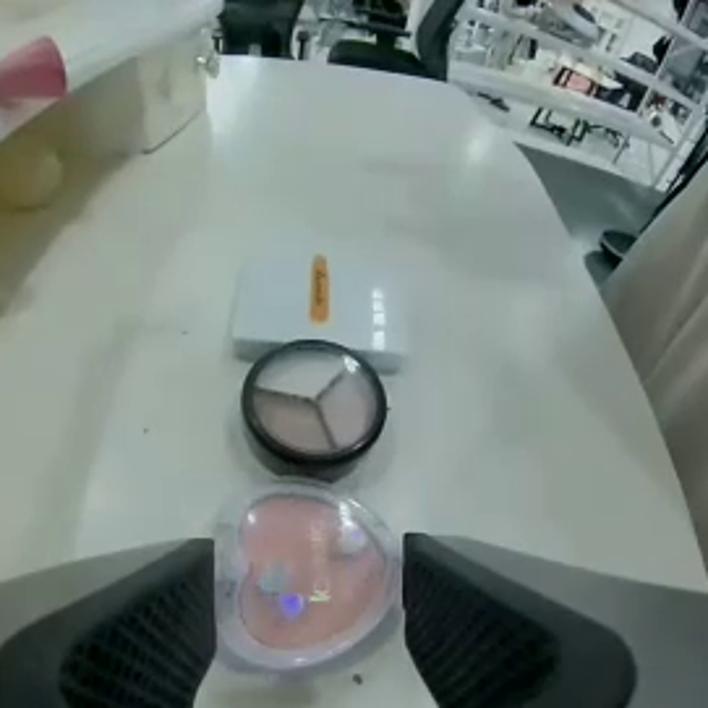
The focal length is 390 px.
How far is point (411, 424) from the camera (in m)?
0.146
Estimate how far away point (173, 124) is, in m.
0.262
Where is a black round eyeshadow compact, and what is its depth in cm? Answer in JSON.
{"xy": [314, 406], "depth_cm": 12.9}
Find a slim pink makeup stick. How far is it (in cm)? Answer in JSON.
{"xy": [35, 71], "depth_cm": 9.7}
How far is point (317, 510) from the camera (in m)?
0.113
